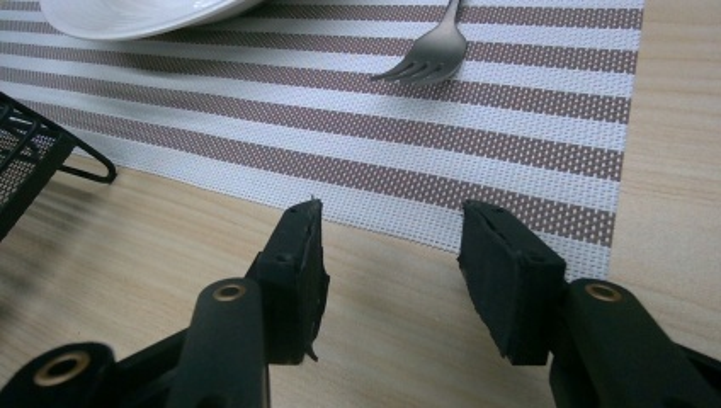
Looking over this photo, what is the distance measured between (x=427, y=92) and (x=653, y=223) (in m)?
0.089

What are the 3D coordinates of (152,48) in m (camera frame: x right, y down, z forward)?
(-0.123, -0.093, 0.219)

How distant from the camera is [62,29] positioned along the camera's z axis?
0.179 meters

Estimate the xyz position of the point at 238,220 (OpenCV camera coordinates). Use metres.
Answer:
(-0.048, 0.006, 0.146)

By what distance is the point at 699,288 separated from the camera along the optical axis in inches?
3.89

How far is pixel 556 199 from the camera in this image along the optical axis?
118mm

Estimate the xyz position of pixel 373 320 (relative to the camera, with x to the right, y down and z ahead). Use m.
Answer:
(0.005, 0.036, 0.116)

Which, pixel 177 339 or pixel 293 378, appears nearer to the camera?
pixel 177 339

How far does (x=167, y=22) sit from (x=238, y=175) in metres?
0.073

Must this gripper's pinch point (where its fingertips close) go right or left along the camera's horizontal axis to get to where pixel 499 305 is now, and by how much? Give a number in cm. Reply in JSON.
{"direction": "right", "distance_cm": 2.0}

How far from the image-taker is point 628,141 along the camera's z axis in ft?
0.398

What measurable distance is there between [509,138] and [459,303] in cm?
6.2

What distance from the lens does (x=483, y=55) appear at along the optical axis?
152 millimetres

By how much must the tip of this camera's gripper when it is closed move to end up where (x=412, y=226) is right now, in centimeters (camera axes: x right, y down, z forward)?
(0.9, -0.1, 1.4)

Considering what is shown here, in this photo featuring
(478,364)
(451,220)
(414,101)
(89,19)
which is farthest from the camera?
(89,19)

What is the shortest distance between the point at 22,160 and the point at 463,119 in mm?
172

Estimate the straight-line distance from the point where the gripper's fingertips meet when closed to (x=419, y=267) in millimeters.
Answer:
18

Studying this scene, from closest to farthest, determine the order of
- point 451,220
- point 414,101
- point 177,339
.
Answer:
point 177,339 < point 451,220 < point 414,101

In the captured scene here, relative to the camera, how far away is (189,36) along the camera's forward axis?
0.703ft

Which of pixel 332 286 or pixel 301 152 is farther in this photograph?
pixel 301 152

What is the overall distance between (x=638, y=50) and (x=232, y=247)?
0.555 ft

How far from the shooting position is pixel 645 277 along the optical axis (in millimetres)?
103

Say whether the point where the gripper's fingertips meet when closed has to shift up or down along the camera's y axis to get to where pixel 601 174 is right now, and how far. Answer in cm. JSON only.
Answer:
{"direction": "up", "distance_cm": 1.8}

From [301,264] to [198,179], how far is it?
0.358 feet

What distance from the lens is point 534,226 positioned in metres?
0.116

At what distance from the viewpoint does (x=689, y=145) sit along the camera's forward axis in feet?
0.381

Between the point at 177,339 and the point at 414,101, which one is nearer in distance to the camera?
the point at 177,339
